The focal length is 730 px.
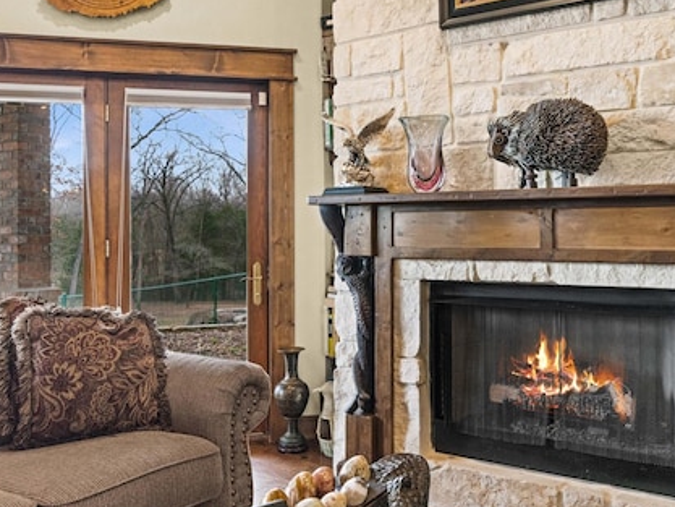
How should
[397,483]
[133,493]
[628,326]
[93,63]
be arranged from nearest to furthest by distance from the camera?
[397,483]
[133,493]
[628,326]
[93,63]

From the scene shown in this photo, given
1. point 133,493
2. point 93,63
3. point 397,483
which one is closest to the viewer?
point 397,483

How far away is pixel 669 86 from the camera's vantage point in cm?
249

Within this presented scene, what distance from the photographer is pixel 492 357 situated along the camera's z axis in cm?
287

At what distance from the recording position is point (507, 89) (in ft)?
9.32

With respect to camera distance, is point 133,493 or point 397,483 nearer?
point 397,483

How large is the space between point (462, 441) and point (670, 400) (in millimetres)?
809

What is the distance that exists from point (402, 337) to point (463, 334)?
247 mm

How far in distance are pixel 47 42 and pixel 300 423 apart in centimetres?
247

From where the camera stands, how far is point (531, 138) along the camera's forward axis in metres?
2.50

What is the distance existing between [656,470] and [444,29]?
1838mm

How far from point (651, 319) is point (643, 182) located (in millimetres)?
481

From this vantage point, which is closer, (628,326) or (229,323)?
(628,326)

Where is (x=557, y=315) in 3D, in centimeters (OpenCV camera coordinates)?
(81, 23, 270)

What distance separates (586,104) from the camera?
2568mm

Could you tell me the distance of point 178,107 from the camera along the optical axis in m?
4.15

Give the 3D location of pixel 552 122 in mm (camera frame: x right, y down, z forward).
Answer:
(733, -446, 2468)

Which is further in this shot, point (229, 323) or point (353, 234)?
point (229, 323)

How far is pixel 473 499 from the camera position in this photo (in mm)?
2780

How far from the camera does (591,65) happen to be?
265 cm

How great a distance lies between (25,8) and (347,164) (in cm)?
206

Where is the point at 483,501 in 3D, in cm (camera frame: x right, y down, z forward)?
(54, 92, 276)

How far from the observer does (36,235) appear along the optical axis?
4.00 metres
